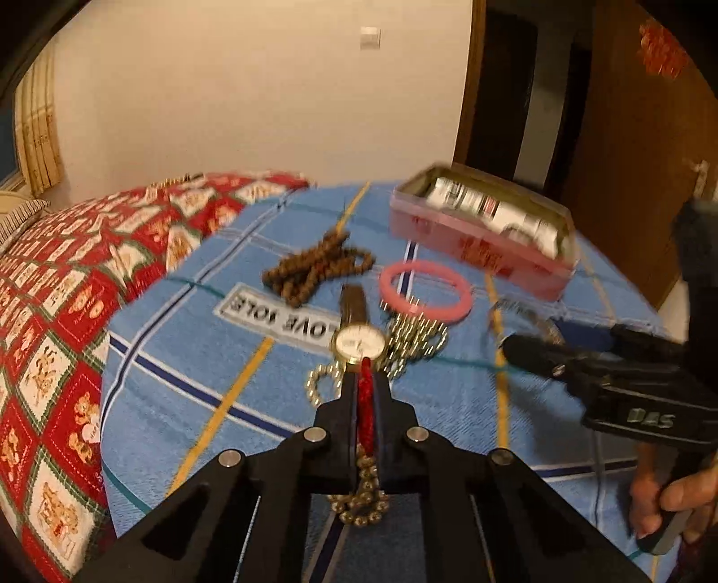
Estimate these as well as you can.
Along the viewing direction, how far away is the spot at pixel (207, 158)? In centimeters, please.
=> approx. 118.9 centimeters
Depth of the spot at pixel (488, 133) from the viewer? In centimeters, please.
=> approx. 216.4 centimeters
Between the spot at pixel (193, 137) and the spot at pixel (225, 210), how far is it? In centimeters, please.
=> approx. 133.4 centimeters
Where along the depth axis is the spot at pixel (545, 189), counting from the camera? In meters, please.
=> approx. 2.463 meters
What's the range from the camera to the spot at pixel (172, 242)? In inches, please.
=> approx. 9.8 inches
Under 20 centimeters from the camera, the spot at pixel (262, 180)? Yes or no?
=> no
